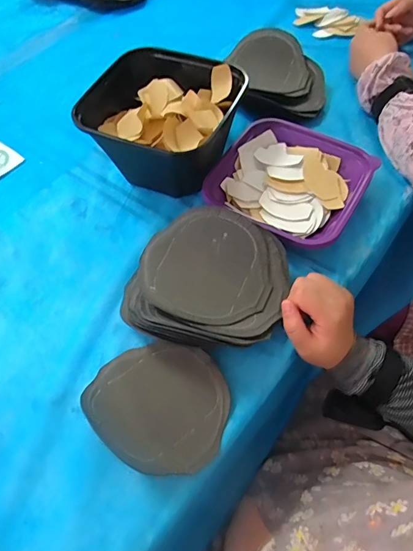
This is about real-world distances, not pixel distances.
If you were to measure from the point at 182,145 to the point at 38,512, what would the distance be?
42.4 cm

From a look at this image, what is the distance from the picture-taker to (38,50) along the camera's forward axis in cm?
79.2

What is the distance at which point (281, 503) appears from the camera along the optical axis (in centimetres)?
46.9

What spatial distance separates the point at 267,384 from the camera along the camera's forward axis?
0.421 meters

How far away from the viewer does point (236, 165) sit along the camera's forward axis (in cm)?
56.2

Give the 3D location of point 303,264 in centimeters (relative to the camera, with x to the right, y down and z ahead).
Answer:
(12.0, -1.2, 49.7)

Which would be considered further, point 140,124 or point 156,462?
point 140,124

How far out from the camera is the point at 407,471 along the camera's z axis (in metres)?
0.479

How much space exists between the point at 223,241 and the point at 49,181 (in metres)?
0.298

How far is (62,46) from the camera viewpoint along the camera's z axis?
797mm

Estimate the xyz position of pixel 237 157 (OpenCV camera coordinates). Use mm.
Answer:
(42, -157, 563)

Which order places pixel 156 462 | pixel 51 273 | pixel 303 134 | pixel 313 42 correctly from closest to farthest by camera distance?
pixel 156 462
pixel 51 273
pixel 303 134
pixel 313 42

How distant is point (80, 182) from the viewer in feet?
1.970

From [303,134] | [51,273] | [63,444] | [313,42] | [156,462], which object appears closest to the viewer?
[156,462]

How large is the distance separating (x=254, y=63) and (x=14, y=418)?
615 mm

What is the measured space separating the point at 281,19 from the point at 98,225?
56.6 cm

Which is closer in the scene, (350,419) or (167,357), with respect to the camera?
(167,357)

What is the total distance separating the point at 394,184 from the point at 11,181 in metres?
0.539

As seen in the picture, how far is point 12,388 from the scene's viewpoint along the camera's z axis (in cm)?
43.1

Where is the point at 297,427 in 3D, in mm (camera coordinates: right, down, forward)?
(136, 227, 587)

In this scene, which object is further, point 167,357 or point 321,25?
point 321,25

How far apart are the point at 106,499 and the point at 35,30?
85.1 cm

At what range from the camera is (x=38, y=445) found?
39.4 cm
